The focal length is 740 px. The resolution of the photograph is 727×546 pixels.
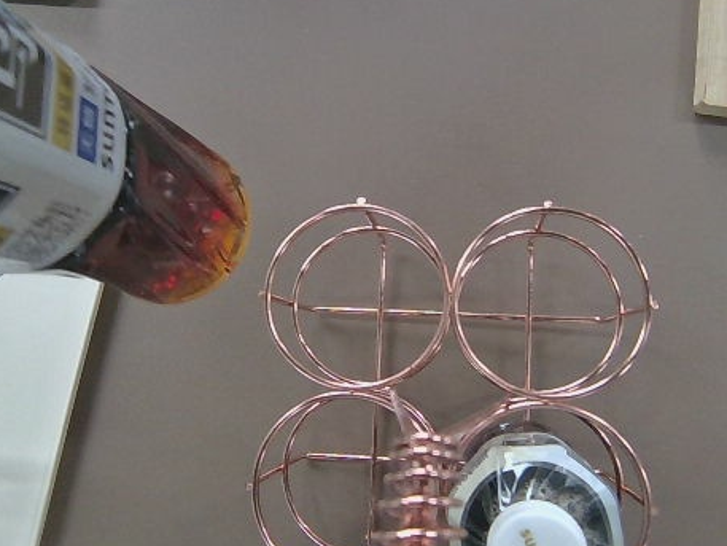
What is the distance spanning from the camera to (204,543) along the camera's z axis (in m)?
0.442

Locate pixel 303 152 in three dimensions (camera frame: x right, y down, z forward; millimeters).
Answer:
(-39, -78, 477)

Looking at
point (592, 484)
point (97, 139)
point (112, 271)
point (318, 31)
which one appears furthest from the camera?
point (318, 31)

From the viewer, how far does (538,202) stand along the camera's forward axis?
1.518ft

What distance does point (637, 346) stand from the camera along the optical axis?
0.442 metres

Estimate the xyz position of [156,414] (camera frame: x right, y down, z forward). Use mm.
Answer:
(-128, 87, 455)

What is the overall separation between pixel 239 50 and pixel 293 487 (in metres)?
0.284

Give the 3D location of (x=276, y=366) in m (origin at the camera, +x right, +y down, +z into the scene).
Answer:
(-0.054, 0.058, 0.456)

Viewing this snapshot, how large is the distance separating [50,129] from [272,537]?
341 mm

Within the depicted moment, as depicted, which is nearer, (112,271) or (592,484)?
(112,271)

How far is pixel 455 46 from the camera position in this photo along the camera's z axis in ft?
1.580

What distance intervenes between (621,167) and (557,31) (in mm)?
99

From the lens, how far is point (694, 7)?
47.5cm

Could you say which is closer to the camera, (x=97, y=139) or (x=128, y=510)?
(x=97, y=139)

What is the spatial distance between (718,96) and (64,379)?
0.438 meters

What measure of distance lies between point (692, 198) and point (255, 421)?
0.300 m

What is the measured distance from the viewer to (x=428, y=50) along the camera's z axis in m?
0.482

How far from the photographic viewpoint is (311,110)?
0.481 m

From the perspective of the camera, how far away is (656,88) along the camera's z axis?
46.9 cm

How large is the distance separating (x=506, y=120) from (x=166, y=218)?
0.312 m

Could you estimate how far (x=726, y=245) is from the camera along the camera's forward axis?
0.451m

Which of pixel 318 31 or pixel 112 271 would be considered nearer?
pixel 112 271

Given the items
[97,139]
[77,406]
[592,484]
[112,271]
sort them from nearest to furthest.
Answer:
1. [97,139]
2. [112,271]
3. [592,484]
4. [77,406]
